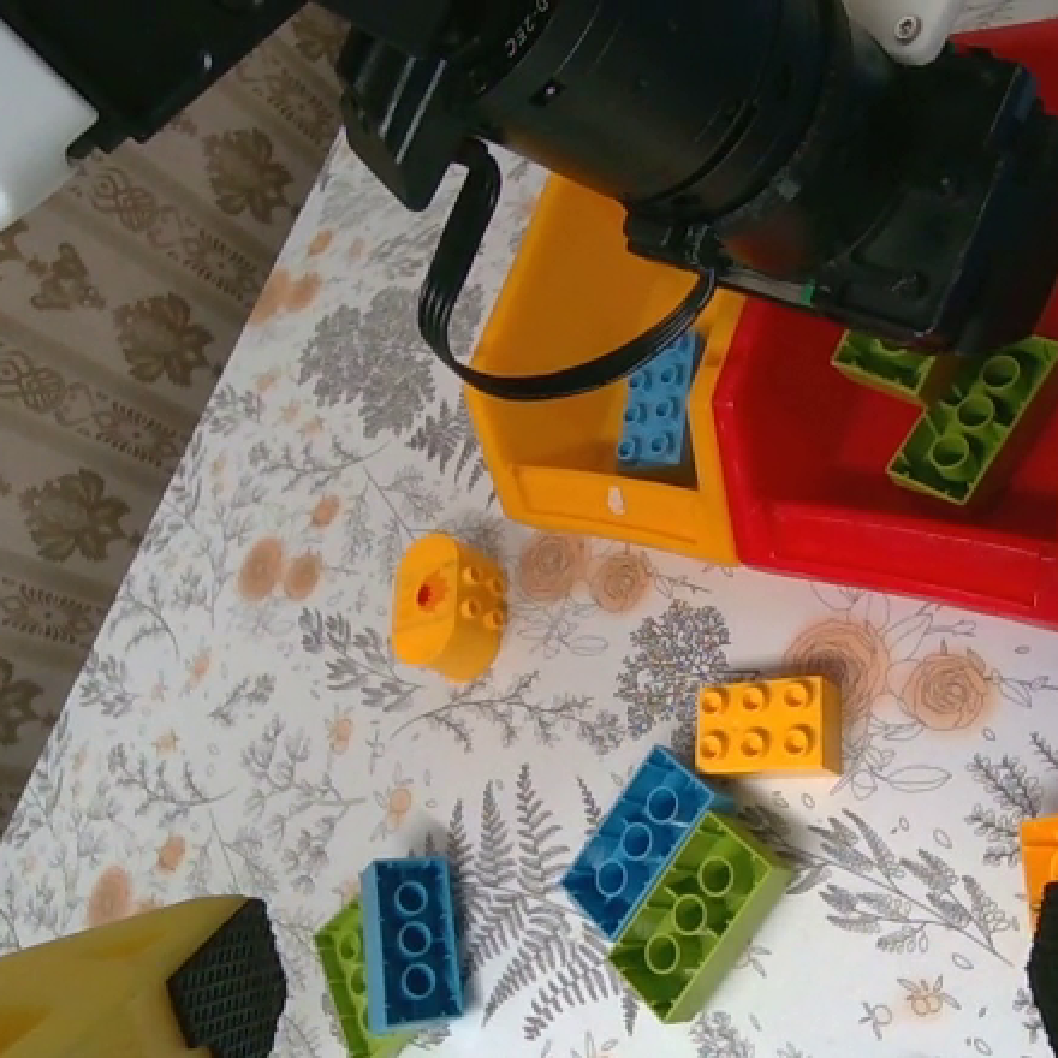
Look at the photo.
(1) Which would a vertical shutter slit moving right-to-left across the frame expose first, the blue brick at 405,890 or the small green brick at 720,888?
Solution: the small green brick
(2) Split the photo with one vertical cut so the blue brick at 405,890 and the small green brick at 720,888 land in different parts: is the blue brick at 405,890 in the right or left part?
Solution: left
